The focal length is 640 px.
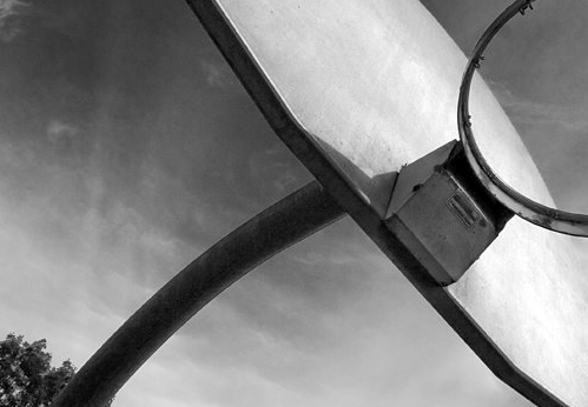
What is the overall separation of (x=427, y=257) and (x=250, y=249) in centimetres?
224

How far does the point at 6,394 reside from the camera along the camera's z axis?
51.3 ft

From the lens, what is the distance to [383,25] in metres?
5.01

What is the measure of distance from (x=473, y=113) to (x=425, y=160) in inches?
40.1

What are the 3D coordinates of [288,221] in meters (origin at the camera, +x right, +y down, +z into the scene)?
(-0.05, 0.16, 5.60)

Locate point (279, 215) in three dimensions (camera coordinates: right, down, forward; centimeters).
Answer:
(-12, 10, 564)

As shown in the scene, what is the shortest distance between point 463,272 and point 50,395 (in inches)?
565

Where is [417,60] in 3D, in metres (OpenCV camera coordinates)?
(1.02, -1.18, 5.19)

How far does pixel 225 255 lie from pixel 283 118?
2655 mm

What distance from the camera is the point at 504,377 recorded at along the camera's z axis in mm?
4430

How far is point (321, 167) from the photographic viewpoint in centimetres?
380

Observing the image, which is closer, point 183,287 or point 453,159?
point 453,159

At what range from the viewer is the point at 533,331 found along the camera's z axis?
4.77 m

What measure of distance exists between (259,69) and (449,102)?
7.15 feet

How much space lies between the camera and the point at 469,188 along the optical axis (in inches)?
168

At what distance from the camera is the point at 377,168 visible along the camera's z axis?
419 cm

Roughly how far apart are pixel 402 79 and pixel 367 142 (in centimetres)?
96

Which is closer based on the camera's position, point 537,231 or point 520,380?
point 520,380

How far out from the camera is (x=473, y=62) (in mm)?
4013

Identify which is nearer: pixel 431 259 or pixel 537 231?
pixel 431 259

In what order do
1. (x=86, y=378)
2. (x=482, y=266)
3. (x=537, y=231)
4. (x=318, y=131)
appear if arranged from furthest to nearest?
(x=86, y=378) → (x=537, y=231) → (x=482, y=266) → (x=318, y=131)

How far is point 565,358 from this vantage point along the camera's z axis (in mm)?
4977

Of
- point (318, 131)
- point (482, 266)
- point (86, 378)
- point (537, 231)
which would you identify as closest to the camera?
point (318, 131)
